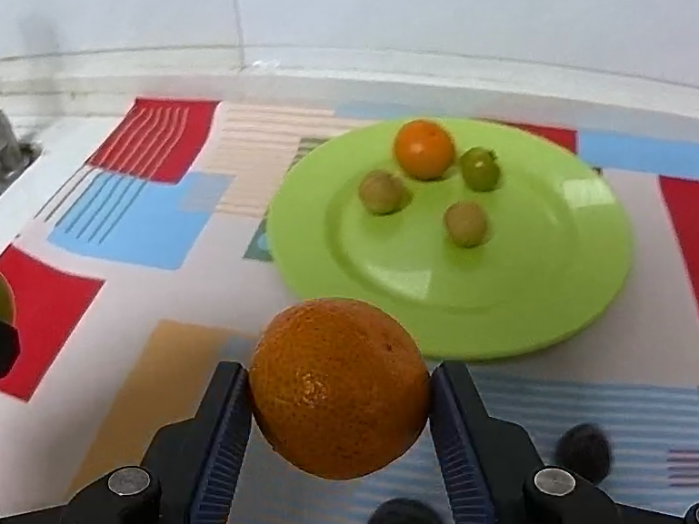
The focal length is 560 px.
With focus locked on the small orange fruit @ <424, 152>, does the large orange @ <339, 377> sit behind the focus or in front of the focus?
in front of the focus

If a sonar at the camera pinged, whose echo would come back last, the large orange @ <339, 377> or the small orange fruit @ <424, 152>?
the small orange fruit

